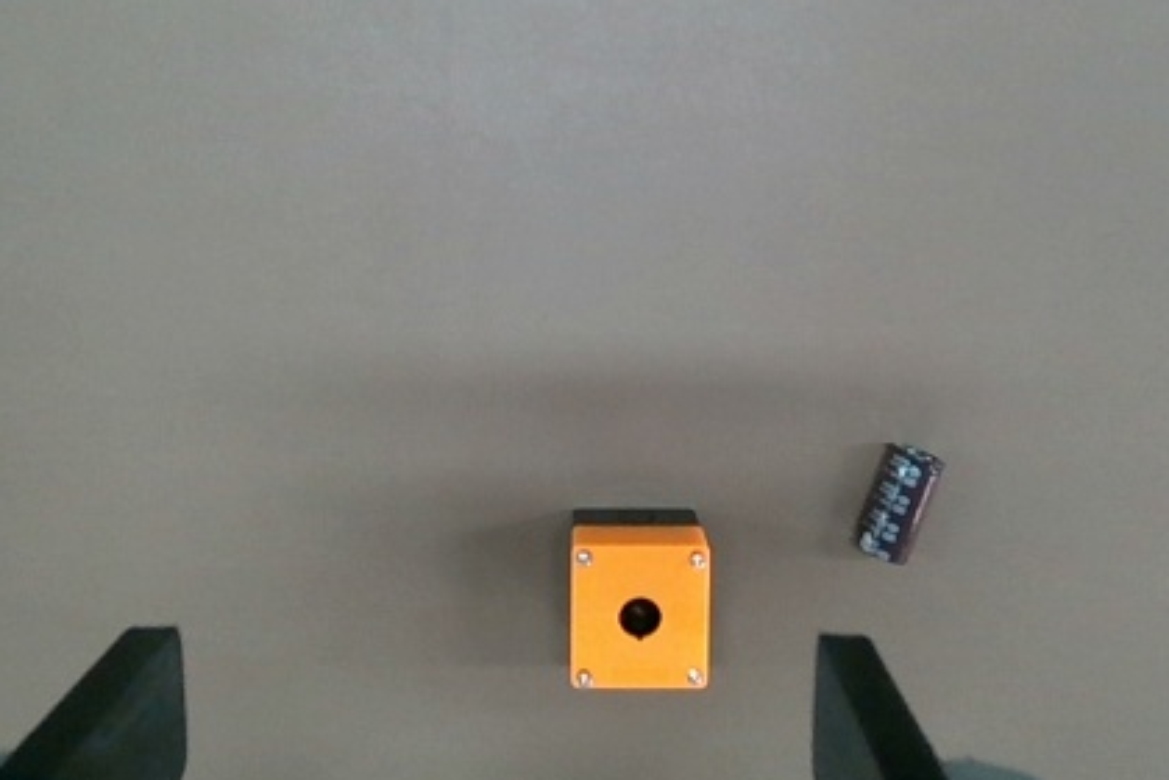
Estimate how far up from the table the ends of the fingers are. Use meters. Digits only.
0.447
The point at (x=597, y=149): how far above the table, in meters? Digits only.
0.000
